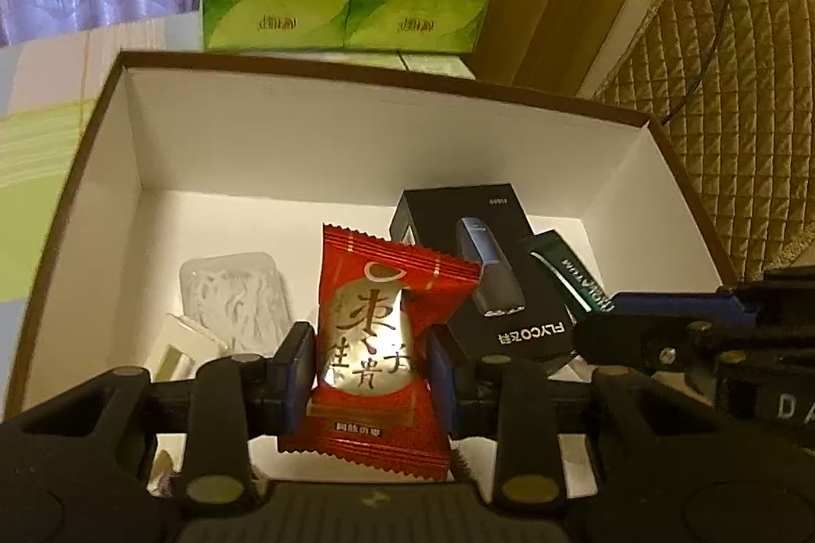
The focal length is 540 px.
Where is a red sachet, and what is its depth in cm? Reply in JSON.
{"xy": [380, 292], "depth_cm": 15.4}
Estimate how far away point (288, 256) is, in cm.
34.0
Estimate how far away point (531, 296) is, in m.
0.307
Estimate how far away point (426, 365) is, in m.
0.144
